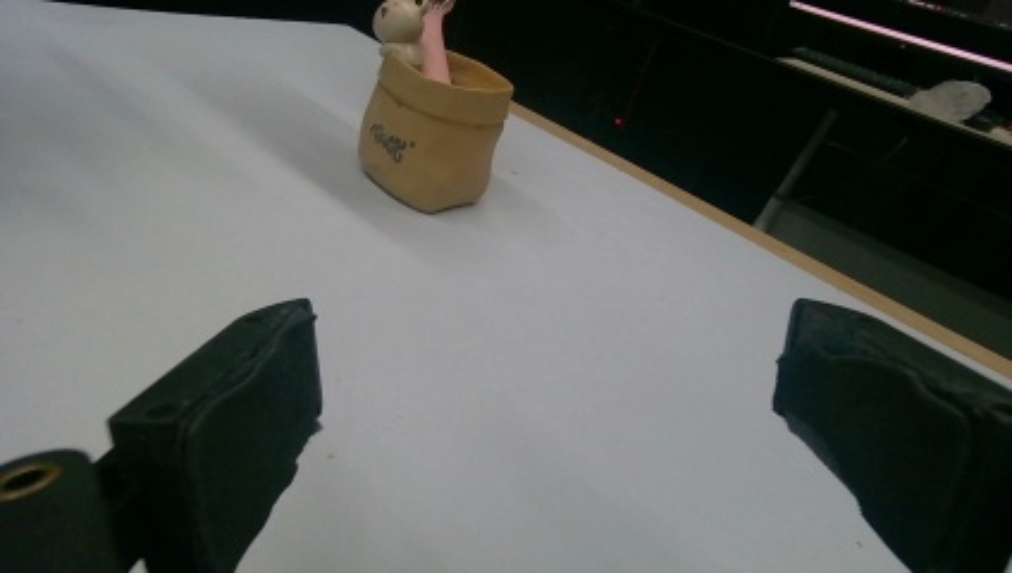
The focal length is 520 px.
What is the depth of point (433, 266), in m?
0.269
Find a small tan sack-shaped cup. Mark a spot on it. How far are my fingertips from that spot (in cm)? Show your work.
Where the fingertips would meet: at (546, 316), depth ≈ 11.2 cm
Small tan sack-shaped cup: at (435, 130), depth ≈ 28.1 cm
Forward = object depth - fingertip depth = 28.1 - 11.2 = 16.9 cm
Right of the fingertips ≈ -4.6 cm
Down from the fingertips ≈ -9.1 cm
Straight-line distance = √(forward² + right² + down²) = √(16.9² + (-4.6)² + (-9.1)²) = 19.7 cm
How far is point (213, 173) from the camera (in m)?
0.282
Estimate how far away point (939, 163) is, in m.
1.371
